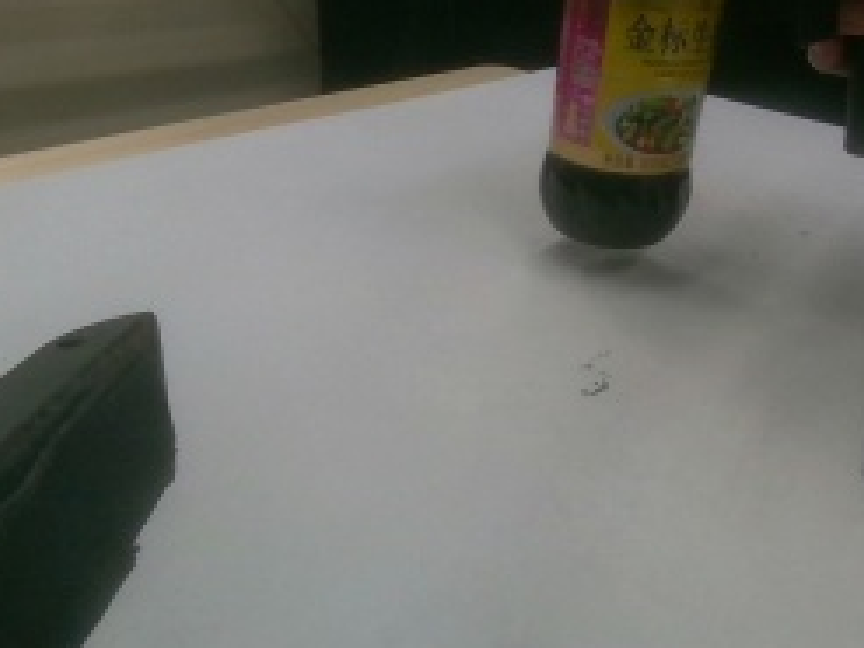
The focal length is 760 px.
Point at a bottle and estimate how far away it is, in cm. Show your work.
Position in the image: (634, 36)
Edges: (559, 54), (709, 75)
Apparent span = sqrt((709 - 559)^2 + (75 - 54)^2) = 151 px
Real span: about 5.8 cm
Distance from the camera = focal length * real span / apparent span = 760 * 5.8 / 151 = 29.2 cm
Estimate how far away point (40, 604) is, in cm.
6.4
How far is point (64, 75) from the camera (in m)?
1.47
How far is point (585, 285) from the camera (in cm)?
33.3
